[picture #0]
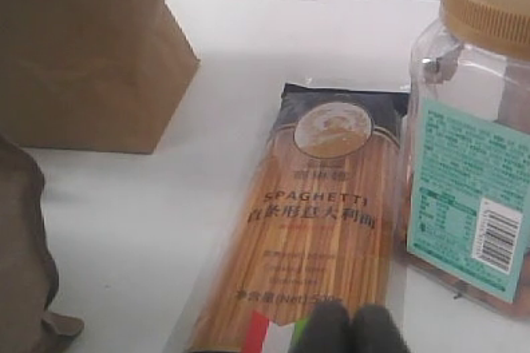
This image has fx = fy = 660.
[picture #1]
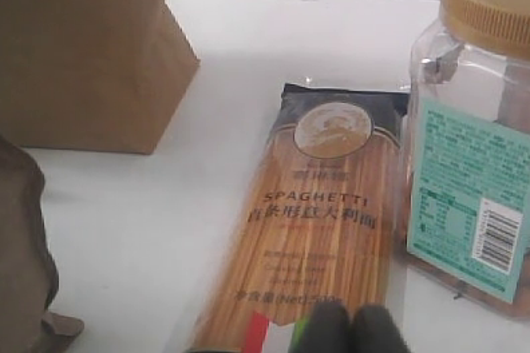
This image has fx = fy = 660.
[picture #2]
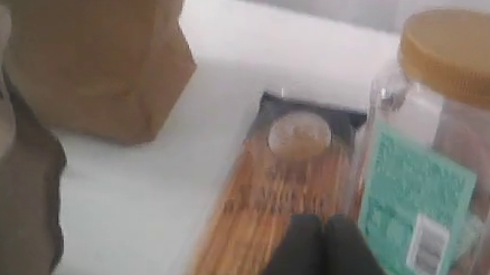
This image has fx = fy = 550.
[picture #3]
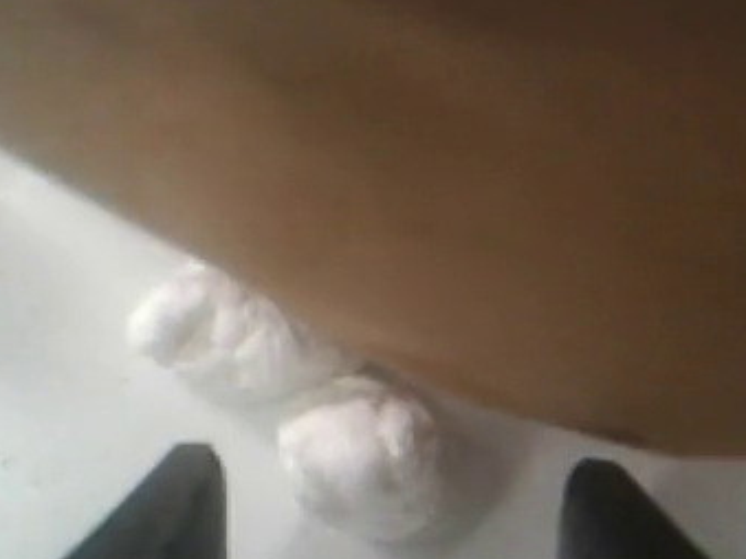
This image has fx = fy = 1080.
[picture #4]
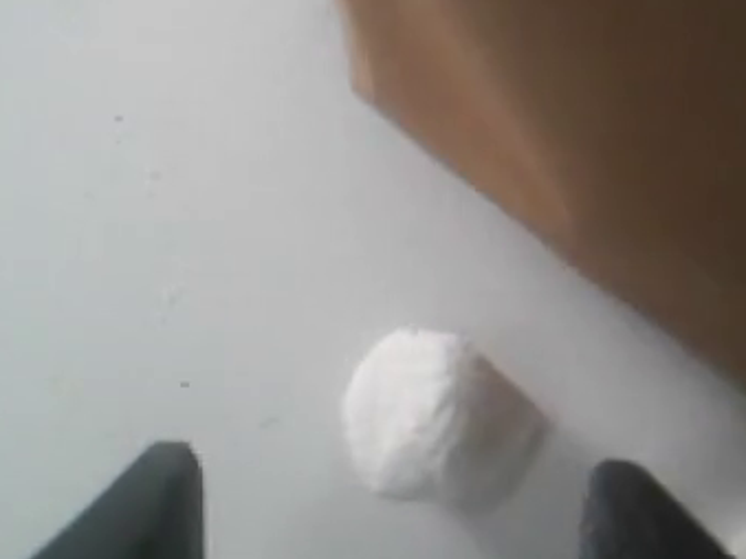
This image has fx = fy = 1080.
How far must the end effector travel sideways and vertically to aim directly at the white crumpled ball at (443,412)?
0.2 inches to the right and 0.4 inches up, roughly.
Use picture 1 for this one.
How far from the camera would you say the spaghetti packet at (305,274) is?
Maybe 13.0 inches.
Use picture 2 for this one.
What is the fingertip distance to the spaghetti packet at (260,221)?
9.8 inches in a straight line.
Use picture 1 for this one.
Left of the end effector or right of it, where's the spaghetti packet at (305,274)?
Left, as far as I can tell.
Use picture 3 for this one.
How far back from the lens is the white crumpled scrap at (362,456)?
It's 5.1 inches away.
